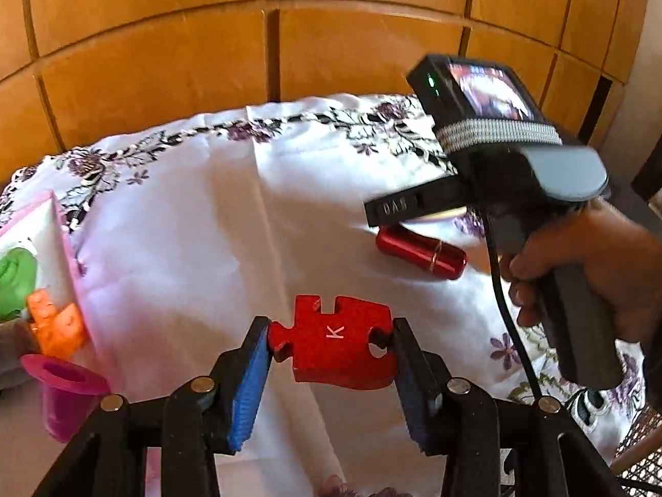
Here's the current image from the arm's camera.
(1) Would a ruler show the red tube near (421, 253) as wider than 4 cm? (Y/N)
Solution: N
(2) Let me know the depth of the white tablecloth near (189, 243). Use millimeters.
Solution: Approximately 237 mm
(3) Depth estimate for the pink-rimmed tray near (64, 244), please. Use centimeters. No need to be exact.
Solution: Approximately 22 cm
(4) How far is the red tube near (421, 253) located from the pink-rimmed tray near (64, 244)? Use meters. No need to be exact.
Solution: Approximately 0.32 m
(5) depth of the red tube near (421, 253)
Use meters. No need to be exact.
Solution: Approximately 0.23 m
